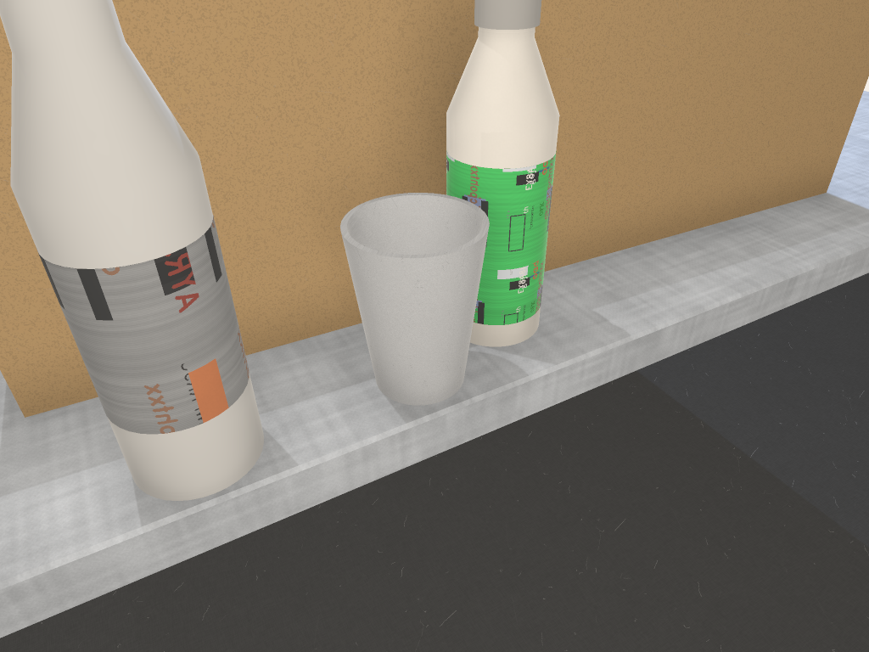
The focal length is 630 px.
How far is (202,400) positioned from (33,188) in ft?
0.314

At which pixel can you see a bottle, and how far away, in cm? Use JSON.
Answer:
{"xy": [506, 165], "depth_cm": 30.0}

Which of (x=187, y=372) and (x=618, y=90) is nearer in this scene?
(x=187, y=372)

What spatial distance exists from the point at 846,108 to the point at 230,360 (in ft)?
1.630

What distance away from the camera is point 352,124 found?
0.316m

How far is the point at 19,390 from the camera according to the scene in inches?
12.19

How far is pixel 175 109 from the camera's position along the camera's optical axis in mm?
277

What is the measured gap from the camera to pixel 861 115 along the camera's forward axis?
705mm

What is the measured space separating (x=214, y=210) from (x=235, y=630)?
95.3cm

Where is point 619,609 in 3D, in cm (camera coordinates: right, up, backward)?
(31.2, -47.9, -106.6)

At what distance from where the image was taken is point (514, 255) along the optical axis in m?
0.328

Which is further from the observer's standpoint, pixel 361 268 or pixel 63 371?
pixel 63 371

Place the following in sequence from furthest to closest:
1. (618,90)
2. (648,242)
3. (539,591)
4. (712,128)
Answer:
(539,591) → (648,242) → (712,128) → (618,90)

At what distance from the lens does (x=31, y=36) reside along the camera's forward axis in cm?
18.0

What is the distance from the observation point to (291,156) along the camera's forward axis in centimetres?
31.1

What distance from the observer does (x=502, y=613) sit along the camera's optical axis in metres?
1.064

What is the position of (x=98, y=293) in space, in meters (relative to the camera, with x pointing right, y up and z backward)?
(-0.113, 0.011, -0.213)

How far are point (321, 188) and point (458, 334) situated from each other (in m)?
0.106
